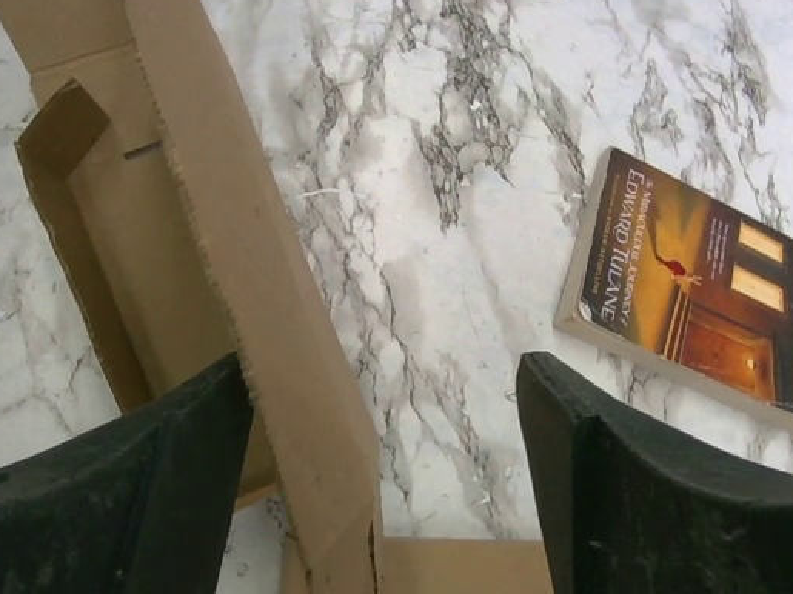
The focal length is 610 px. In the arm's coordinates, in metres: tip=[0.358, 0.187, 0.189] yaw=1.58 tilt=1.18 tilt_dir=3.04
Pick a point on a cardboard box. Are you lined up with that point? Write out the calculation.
Cardboard box: pixel (154, 193)
Going straight down, the gripper lands at: (300, 415)
Offset right in the picture ≈ -0.080 m
Offset up in the picture ≈ 0.108 m
Picture right, in the arm's axes = (cos(yaw), sin(yaw)) = (cos(1.58), sin(1.58)) = (-0.009, 1.000)
Picture up, in the arm's axes = (-sin(yaw), cos(yaw)) = (-1.000, -0.009)
Move = offset right × picture right + offset up × picture up = -0.080 × (-0.009, 1.000) + 0.108 × (-1.000, -0.009) = (-0.107, -0.081) m
Target = tip + move = (0.358, 0.187) + (-0.107, -0.081) = (0.251, 0.106) m
Length of the move = √((-0.107)² + (-0.081)²) = 0.134 m
Lined up (within 0.02 m)? 0.134 ≥ 0.02, so no
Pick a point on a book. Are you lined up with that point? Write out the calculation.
Book: pixel (681, 285)
Going straight down, the gripper lands at: (300, 415)
Offset right in the picture ≈ 0.226 m
Offset up in the picture ≈ 0.080 m
Picture right, in the arm's axes = (cos(yaw), sin(yaw)) = (cos(1.58), sin(1.58)) = (-0.009, 1.000)
Picture up, in the arm's axes = (-sin(yaw), cos(yaw)) = (-1.000, -0.009)
Move = offset right × picture right + offset up × picture up = 0.226 × (-0.009, 1.000) + 0.080 × (-1.000, -0.009) = (-0.082, 0.225) m
Target = tip + move = (0.358, 0.187) + (-0.082, 0.225) = (0.276, 0.412) m
Length of the move = √((-0.082)² + 0.225²) = 0.239 m
Lined up (within 0.02 m)? 0.239 ≥ 0.02, so no
